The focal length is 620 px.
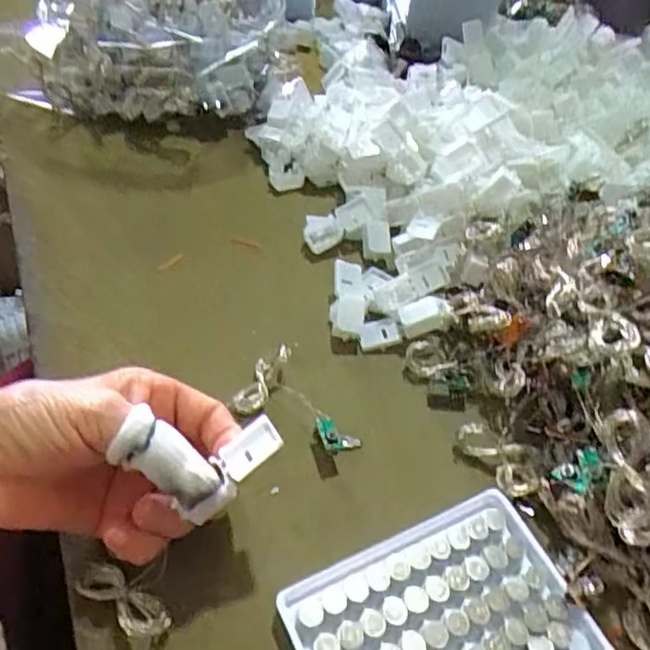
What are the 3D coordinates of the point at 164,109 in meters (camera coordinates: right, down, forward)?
(-0.135, -0.181, 0.523)

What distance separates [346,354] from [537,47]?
15.30 inches

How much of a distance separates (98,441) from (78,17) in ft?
1.451

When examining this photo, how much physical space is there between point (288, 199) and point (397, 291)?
0.131m

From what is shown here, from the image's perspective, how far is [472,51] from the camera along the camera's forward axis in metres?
0.567

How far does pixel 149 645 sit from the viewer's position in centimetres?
27.7

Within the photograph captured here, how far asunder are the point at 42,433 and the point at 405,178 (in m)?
0.318

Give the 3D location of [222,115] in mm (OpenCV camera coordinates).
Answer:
(-87, -177, 526)

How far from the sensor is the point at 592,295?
33.4cm

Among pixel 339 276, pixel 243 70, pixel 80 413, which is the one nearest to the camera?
pixel 80 413

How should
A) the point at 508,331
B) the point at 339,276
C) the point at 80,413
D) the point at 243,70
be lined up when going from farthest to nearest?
1. the point at 243,70
2. the point at 339,276
3. the point at 508,331
4. the point at 80,413

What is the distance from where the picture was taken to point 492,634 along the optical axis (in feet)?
0.927

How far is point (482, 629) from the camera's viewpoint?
284mm

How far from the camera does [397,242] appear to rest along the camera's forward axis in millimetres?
436

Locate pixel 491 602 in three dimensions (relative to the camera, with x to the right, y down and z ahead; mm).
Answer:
(78, 130, 293)

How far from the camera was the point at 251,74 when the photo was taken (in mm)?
546

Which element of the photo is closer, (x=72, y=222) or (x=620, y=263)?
(x=620, y=263)

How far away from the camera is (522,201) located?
442 millimetres

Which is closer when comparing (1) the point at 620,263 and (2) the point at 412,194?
(1) the point at 620,263

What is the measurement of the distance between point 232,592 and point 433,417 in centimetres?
15.3

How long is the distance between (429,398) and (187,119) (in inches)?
12.63

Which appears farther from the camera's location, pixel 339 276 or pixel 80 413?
pixel 339 276

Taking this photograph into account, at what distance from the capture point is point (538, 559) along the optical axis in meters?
0.310
